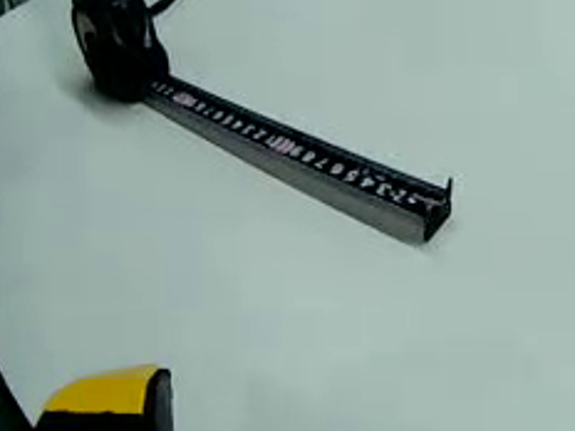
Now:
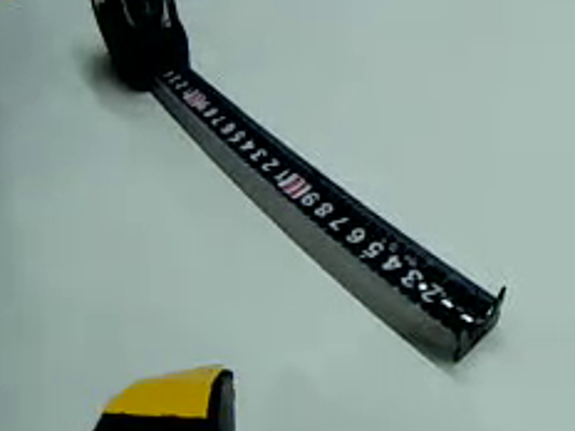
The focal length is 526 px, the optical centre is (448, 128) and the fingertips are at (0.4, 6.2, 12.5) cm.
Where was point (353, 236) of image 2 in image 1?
[335, 170]
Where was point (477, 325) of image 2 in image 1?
[438, 210]
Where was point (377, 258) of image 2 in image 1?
[356, 182]
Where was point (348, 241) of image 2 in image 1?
[333, 175]
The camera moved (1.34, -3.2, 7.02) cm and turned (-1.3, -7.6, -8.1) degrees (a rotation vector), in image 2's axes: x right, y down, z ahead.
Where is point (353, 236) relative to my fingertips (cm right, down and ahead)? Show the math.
Same point in image 1: (335, 170)
Lens distortion: small
Corrected for the turn = (335, 170) rotated by (1.3, 7.6, 8.1) degrees = (402, 146)
Disparity in y = 146 − 236 = -90 px
Pixels from centre = 146 − 128 = 18 px
Depth = (focal length × move down − pixels from centre × move ahead) / disparity = (526 × (-3.2) − 18 × 7.02) / (-90) = (-1683.2 − 126.36) / (-90) = -1809.56 / (-90) = 20.1 cm
Right of the camera = (x − centre x) × depth / focal length = (353 − 448) × 20.1 / 526 = -3.6 cm
Down from the camera = (y − centre y) × depth / focal length = (236 − 128) × 20.1 / 526 = 4.1 cm
Offset = (right, down, depth) − fingertips = (-3.6, 4.1, 20.1) − (0.4, 6.2, 12.5) = (-4.0, -2.1, 7.6) cm
Would closing now pinch that exact spot? no
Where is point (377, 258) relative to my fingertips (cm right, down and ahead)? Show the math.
Same point in image 1: (356, 182)
Lens distortion: small
Corrected for the turn = (356, 182) rotated by (1.3, 7.6, 8.1) degrees = (421, 161)
Disparity in y = 161 − 258 = -97 px
Pixels from centre = 161 − 128 = 33 px
Depth = (focal length × move down − pixels from centre × move ahead) / disparity = (526 × (-3.2) − 33 × 7.02) / (-97) = (-1683.2 − 231.66) / (-97) = -1914.86 / (-97) = 19.7 cm
Right of the camera = (x − centre x) × depth / focal length = (377 − 448) × 19.7 / 526 = -2.7 cm
Down from the camera = (y − centre y) × depth / focal length = (258 − 128) × 19.7 / 526 = 4.9 cm
Offset = (right, down, depth) − fingertips = (-2.7, 4.9, 19.7) − (0.4, 6.2, 12.5) = (-3.1, -1.3, 7.2) cm
Would closing now pinch that exact spot? no
